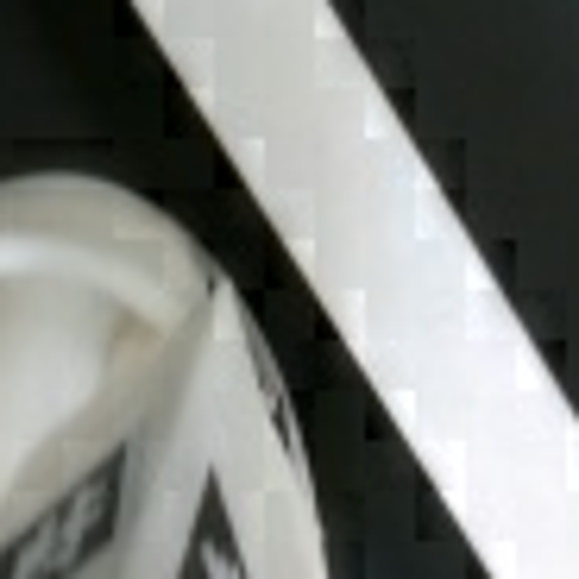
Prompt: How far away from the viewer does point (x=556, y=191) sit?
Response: Roughly 7.6in

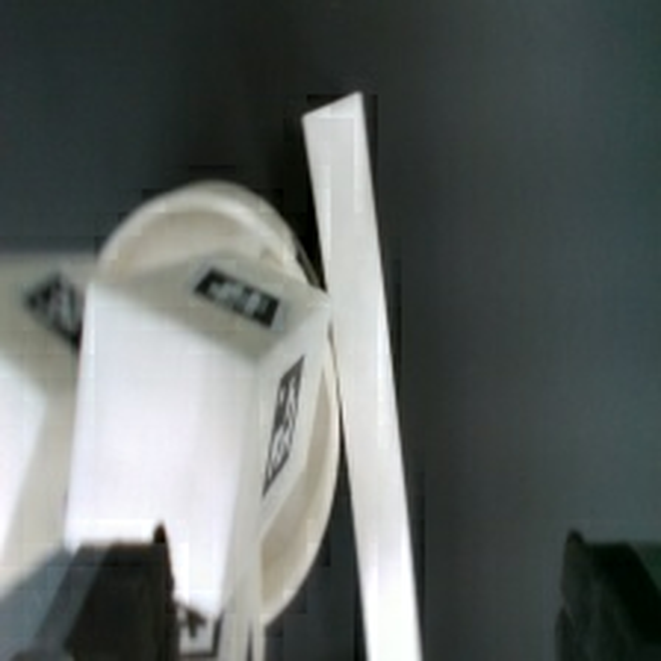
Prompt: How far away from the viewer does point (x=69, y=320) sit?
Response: Roughly 5.2in

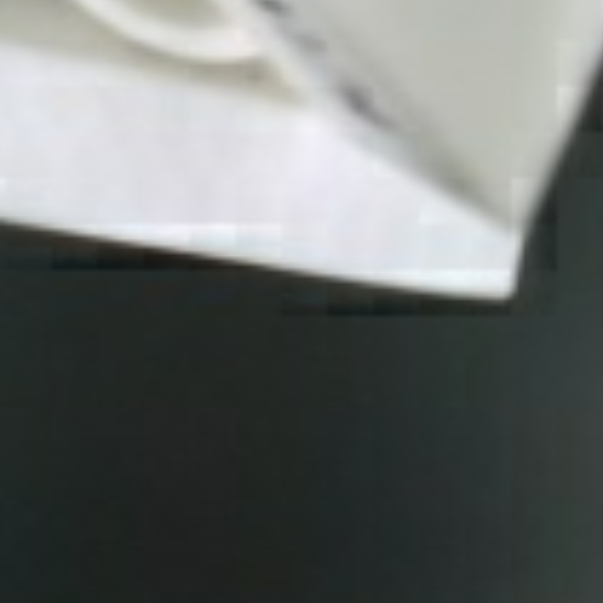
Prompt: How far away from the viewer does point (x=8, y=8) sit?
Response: Roughly 7.0in

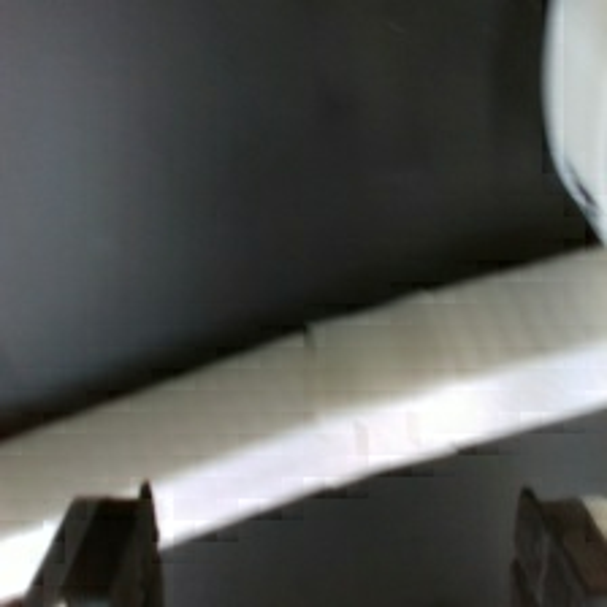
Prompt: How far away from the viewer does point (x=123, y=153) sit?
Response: Roughly 5.8in

